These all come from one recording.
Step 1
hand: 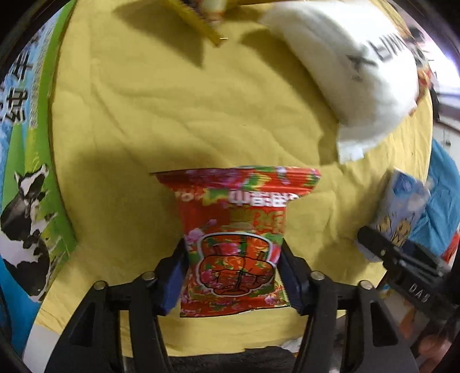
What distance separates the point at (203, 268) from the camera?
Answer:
About 9.5 cm
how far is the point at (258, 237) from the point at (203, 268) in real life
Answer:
About 3.7 cm
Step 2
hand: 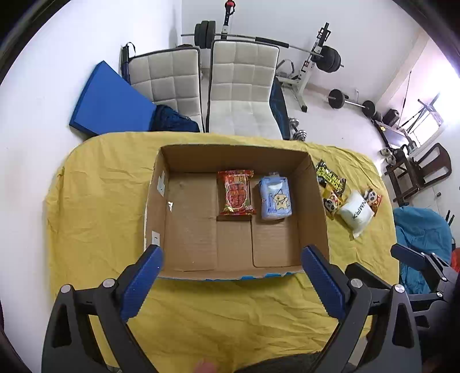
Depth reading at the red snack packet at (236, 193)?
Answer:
About 43.9 cm
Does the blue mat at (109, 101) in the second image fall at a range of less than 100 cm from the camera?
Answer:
Yes
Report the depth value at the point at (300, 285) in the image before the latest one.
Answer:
About 6.9 cm
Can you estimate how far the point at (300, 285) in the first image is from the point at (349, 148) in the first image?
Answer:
About 14.6 cm
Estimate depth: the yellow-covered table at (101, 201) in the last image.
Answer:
About 43.8 cm
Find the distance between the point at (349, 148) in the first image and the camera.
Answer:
About 14.6 cm
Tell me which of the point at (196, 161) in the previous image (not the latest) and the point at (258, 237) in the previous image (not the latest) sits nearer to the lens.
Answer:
The point at (258, 237) in the previous image (not the latest)
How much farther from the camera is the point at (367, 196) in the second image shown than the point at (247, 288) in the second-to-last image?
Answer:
43.0 cm
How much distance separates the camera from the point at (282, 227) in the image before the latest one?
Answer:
About 8.9 cm
